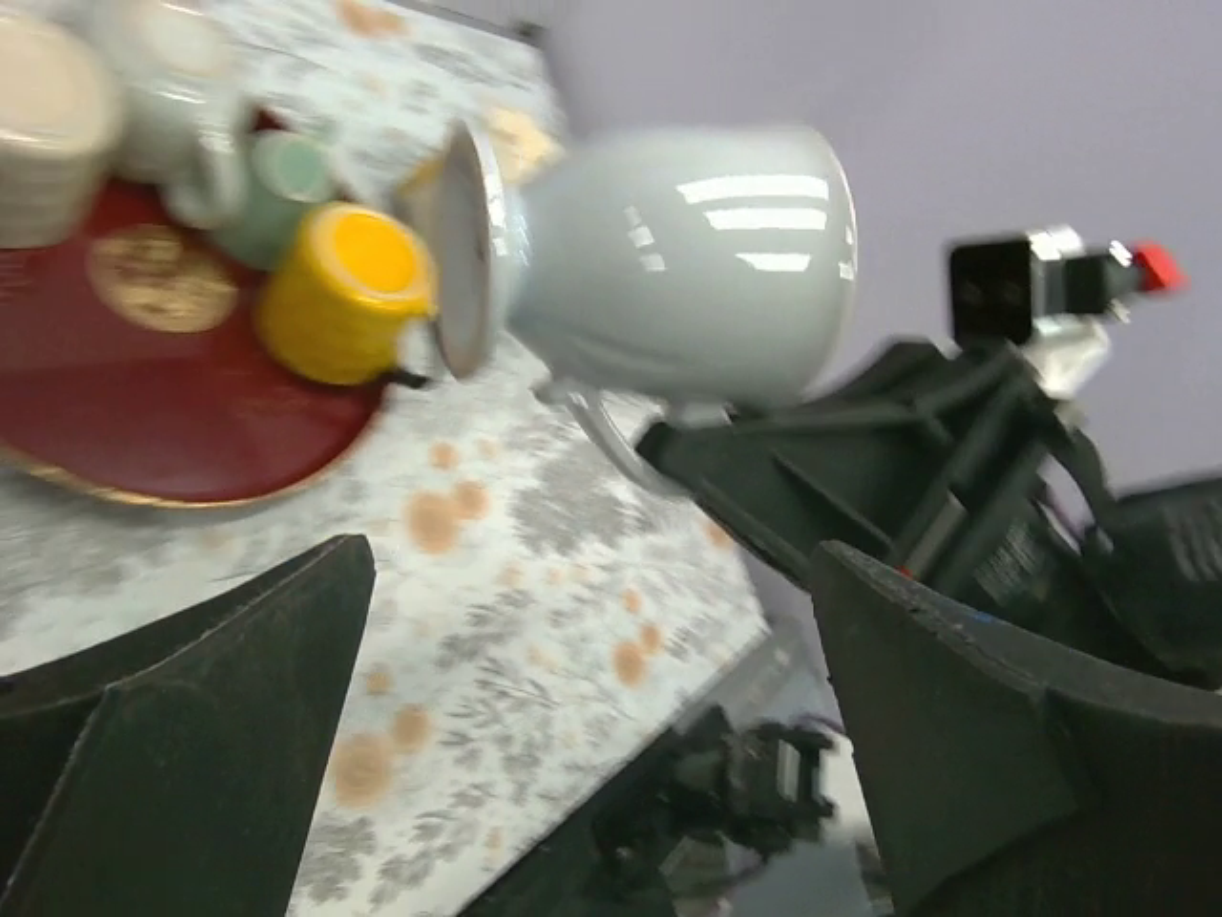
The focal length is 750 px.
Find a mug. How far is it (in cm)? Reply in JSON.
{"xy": [287, 163], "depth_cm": 46.0}
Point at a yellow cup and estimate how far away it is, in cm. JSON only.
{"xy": [354, 277], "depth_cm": 43.8}
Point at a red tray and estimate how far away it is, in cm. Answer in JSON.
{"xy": [121, 409], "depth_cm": 40.9}
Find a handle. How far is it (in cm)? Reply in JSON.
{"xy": [205, 195], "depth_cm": 44.4}
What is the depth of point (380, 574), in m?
0.500
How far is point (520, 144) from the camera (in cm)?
54.9
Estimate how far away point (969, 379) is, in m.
0.238
